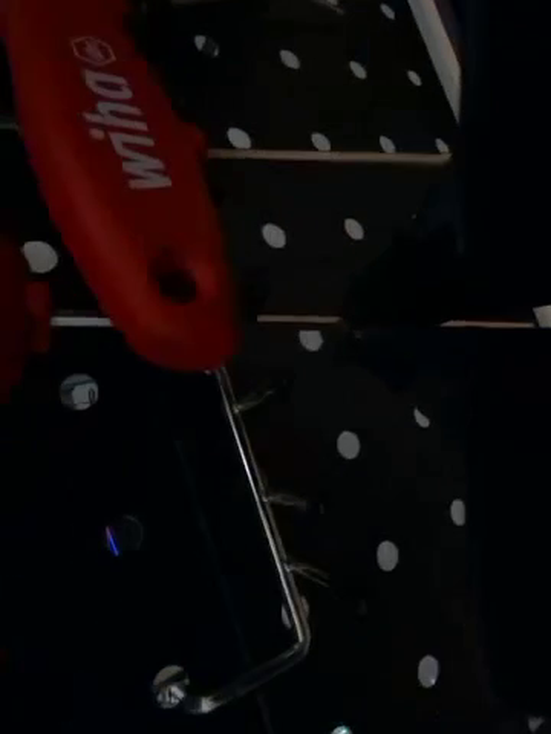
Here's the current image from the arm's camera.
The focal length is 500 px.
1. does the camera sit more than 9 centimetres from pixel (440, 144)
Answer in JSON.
{"value": true}
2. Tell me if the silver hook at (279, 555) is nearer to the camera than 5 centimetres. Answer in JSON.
{"value": false}
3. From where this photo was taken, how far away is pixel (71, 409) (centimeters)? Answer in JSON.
{"value_cm": 10.7}
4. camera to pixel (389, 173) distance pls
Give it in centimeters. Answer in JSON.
{"value_cm": 18.1}
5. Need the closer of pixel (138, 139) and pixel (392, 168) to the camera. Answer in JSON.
{"value": "pixel (138, 139)"}
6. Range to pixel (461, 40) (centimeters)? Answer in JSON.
{"value_cm": 22.3}
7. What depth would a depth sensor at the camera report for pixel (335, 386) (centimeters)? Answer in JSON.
{"value_cm": 14.3}
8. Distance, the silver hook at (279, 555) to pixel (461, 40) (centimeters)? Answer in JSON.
{"value_cm": 23.5}
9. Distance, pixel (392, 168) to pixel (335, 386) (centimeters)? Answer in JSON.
{"value_cm": 9.2}
